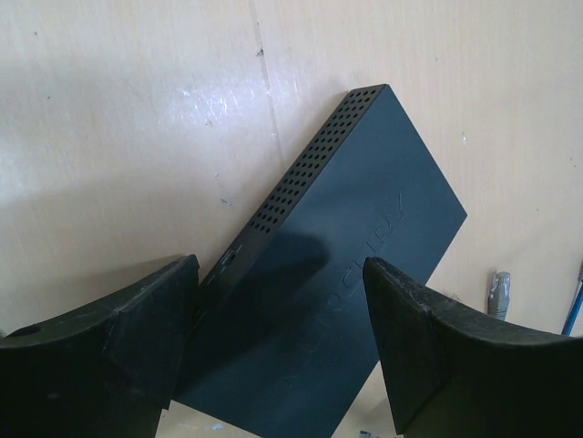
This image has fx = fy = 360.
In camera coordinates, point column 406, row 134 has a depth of 16 cm.
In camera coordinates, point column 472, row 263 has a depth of 26 cm.
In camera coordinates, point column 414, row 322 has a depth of 9 cm.
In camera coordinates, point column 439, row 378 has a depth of 7 cm.
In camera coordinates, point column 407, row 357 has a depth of 10 cm.
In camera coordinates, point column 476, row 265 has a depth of 27 cm.
